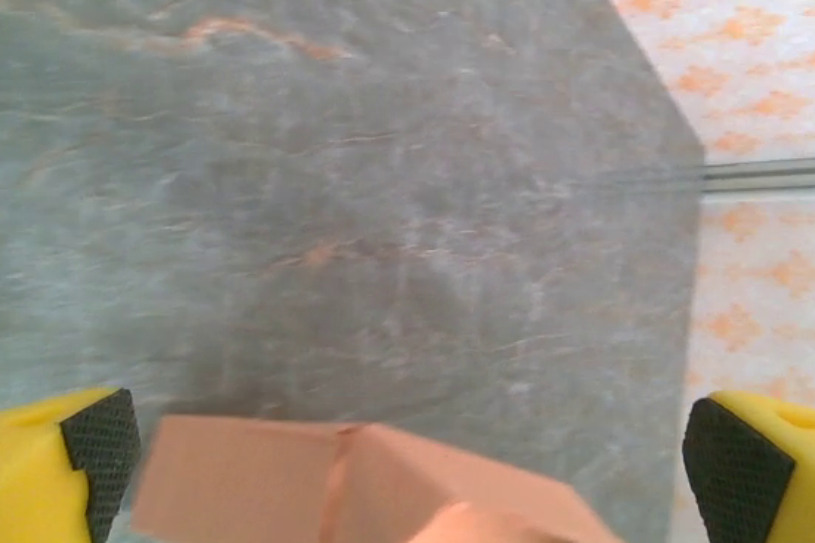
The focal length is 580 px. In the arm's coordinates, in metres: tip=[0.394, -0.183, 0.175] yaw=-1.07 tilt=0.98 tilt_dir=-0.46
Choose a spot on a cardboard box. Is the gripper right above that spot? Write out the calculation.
Cardboard box: at (231, 486)
Spot straight below the gripper: (55, 323)
Gap right in the picture ≈ 0.032 m
Gap up in the picture ≈ -0.050 m
Picture right, in the arm's axes = (cos(yaw), sin(yaw)) = (cos(-1.07), sin(-1.07)) = (0.480, -0.877)
Picture up, in the arm's axes = (-sin(yaw), cos(yaw)) = (0.877, 0.480)
Move = gap right · picture right + gap up · picture up = 0.032 · (0.480, -0.877) + (-0.050) · (0.877, 0.480) = (-0.028, -0.052) m
New position = tip + move = (0.394, -0.183) + (-0.028, -0.052) = (0.366, -0.235) m
Distance to move = √((-0.028)² + (-0.052)²) = 0.059 m
Lined up (within 0.02 m)? 0.059 ≥ 0.02, so no
